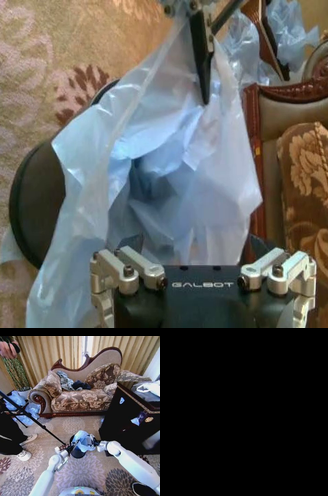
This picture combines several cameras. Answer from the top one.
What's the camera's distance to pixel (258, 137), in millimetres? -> Estimated at 990 millimetres.
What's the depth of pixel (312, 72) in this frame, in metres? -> Roughly 0.907 metres from the viewpoint.
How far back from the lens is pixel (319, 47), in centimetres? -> Around 90.8 centimetres.
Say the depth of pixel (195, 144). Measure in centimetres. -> Around 21.6 centimetres.
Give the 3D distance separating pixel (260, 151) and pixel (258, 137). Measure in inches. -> Close to 2.2 inches.
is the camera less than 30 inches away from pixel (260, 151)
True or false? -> False
